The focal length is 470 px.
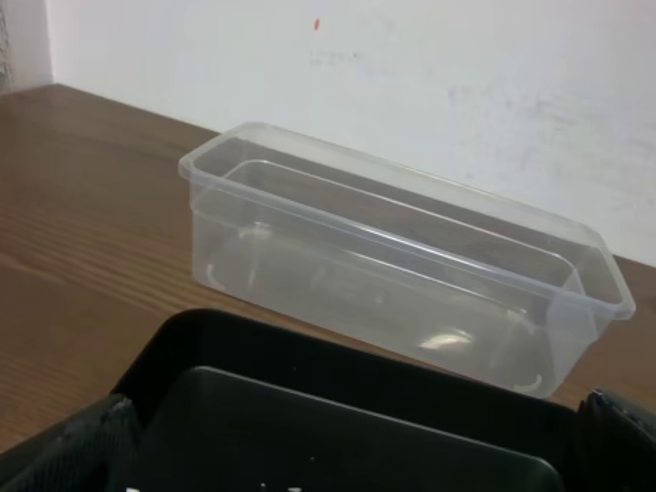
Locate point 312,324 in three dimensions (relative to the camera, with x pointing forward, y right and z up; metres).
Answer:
(0.356, -0.011, -0.060)

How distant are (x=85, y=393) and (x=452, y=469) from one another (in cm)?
21.8

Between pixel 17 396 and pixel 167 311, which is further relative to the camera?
pixel 167 311

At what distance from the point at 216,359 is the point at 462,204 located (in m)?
0.239

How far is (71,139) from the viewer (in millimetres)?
541

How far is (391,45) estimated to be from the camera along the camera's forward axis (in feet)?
1.757

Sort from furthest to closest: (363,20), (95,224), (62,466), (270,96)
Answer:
(270,96) → (363,20) → (95,224) → (62,466)

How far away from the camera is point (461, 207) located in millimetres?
401

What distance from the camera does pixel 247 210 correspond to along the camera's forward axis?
317mm

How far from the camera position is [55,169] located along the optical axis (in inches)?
18.87

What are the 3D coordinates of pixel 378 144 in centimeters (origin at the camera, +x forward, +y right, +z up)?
(59.4, 6.5, 13.0)

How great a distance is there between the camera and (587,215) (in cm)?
56.9

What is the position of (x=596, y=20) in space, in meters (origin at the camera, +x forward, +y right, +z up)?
(0.472, 0.283, 0.238)

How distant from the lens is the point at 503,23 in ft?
1.627

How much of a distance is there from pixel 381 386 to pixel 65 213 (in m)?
0.316

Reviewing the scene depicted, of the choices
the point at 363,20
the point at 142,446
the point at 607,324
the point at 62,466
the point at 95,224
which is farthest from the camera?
the point at 363,20

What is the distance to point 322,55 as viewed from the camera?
0.561 metres

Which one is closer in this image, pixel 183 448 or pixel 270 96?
pixel 183 448

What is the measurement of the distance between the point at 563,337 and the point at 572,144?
0.326 metres

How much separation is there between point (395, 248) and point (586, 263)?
7.00 inches

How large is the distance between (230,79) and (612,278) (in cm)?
49.5

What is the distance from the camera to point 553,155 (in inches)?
21.49

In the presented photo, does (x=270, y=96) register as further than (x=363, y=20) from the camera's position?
Yes
